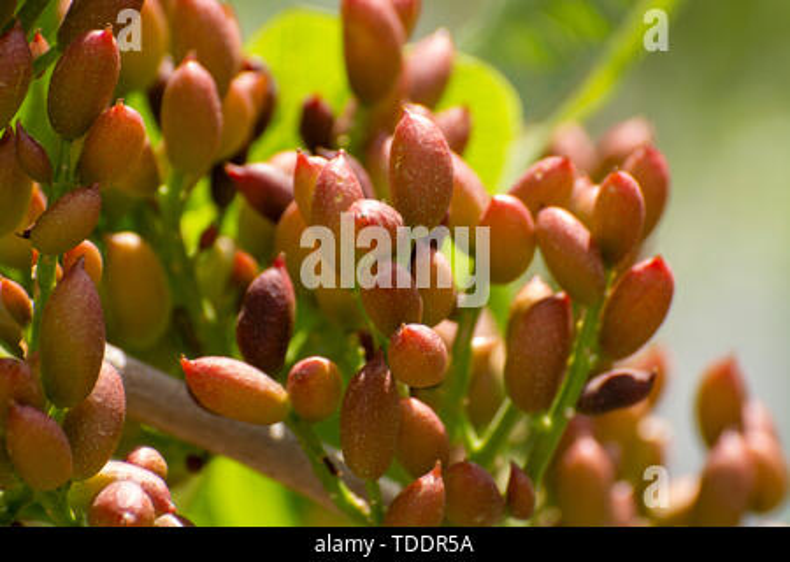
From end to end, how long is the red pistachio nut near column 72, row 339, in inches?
0.8
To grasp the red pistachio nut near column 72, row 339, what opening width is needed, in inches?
0.3
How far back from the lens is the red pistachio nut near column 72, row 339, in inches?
12.3
